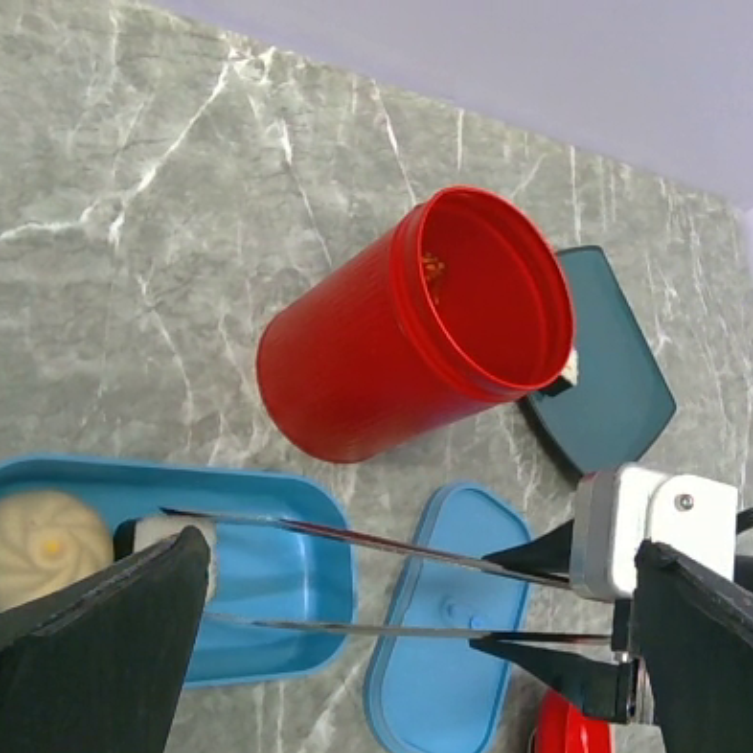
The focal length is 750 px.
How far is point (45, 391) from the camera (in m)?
0.36
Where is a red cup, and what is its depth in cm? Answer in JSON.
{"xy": [363, 355], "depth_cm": 36.9}
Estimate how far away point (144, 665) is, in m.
0.12
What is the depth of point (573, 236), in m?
0.69
